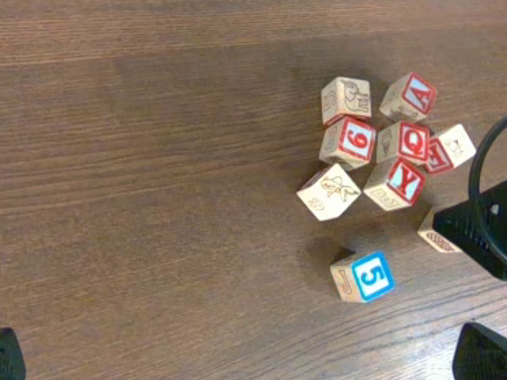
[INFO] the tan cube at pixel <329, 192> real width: 4 centimetres.
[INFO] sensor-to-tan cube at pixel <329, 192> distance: 33 centimetres.
